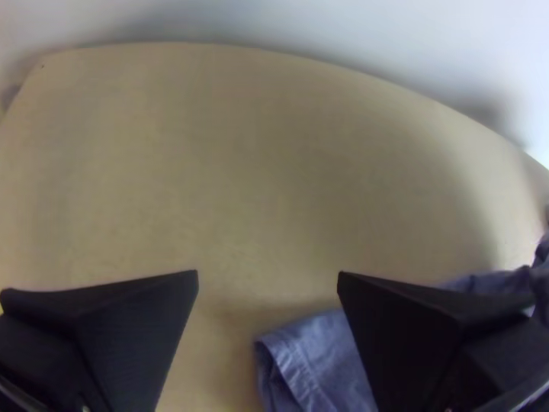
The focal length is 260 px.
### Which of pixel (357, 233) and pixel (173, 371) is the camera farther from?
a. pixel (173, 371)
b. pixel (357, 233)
b.

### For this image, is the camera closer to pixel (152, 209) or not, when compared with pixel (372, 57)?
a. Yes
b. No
a.

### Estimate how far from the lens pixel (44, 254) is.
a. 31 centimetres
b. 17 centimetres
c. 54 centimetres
b.

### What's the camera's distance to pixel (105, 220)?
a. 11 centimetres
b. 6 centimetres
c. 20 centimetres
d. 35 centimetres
c.

